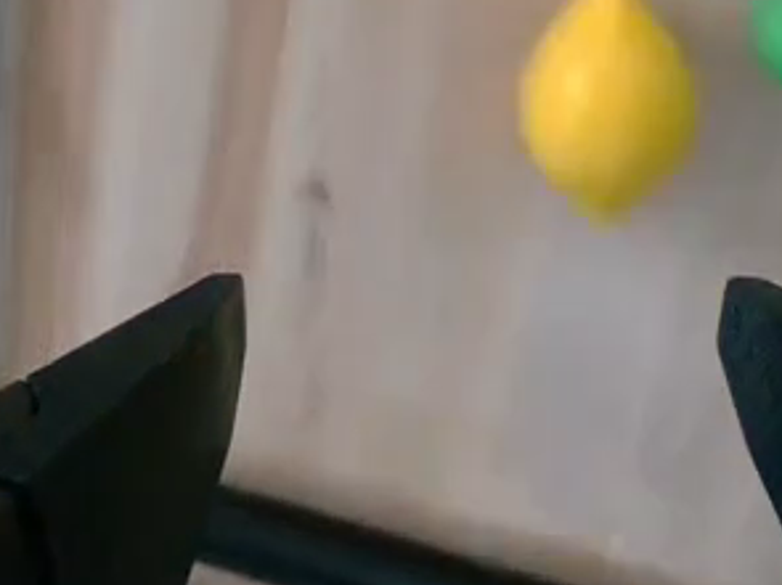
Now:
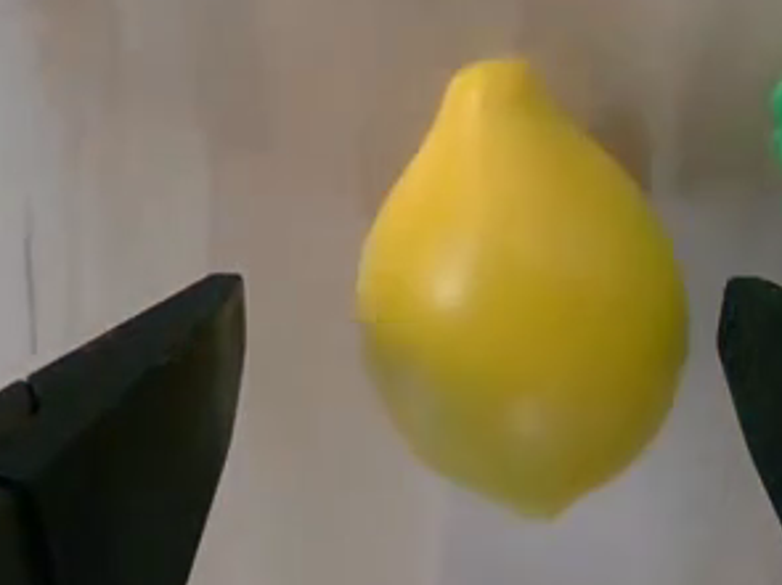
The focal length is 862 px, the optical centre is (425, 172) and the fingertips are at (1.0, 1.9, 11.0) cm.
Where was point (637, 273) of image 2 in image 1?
[676, 92]
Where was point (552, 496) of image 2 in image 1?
[612, 202]
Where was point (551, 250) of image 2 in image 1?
[633, 74]
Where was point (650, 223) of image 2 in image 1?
[684, 64]
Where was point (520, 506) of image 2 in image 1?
[596, 205]
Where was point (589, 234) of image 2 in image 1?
[654, 68]
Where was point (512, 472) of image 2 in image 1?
[594, 187]
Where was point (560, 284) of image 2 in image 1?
[636, 93]
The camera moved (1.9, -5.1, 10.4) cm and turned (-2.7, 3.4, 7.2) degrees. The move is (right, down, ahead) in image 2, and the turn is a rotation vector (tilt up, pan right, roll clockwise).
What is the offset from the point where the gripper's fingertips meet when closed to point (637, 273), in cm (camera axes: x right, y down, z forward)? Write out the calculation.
Match in image 1: (676, 92)
Lens distortion: small
Without the rotation = (676, 92) rotated by (2.7, -3.4, -7.2) degrees = (609, 25)
Disparity in y = 25 - 273 = -248 px
Pixels from centre = 25 - 172 = -147 px
Depth = (focal length * move down - pixels from centre * move ahead) / disparity = (862 * (-5.1) - (-147) * 10.4) / (-248) = (-4396.2 - (-1528.8)) / (-248) = -2867.4 / (-248) = 11.6 cm
Right of the camera = (x - centre x) * depth / focal length = (637 - 425) * 11.6 / 862 = 2.9 cm
Down from the camera = (y - centre y) * depth / focal length = (273 - 172) * 11.6 / 862 = 1.4 cm
Offset = (right, down, depth) - fingertips = (2.9, 1.4, 11.6) - (1.0, 1.9, 11.0) = (1.9, -0.5, 0.6) cm
Between the fingers? maybe
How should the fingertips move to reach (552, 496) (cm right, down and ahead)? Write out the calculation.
Match in image 1: (612, 202)
Lens distortion: small
Without the rotation = (612, 202) rotated by (2.7, -3.4, -7.2) degrees = (559, 141)
Disparity in y = 141 - 496 = -355 px
Pixels from centre = 141 - 172 = -31 px
Depth = (focal length * move down - pixels from centre * move ahead) / disparity = (862 * (-5.1) - (-31) * 10.4) / (-355) = (-4396.2 - (-322.4)) / (-355) = -4073.8 / (-355) = 11.5 cm
Right of the camera = (x - centre x) * depth / focal length = (552 - 425) * 11.5 / 862 = 1.7 cm
Down from the camera = (y - centre y) * depth / focal length = (496 - 172) * 11.5 / 862 = 4.3 cm
Offset = (right, down, depth) - fingertips = (1.7, 4.3, 11.5) - (1.0, 1.9, 11.0) = (0.7, 2.4, 0.5) cm
Between the fingers? no
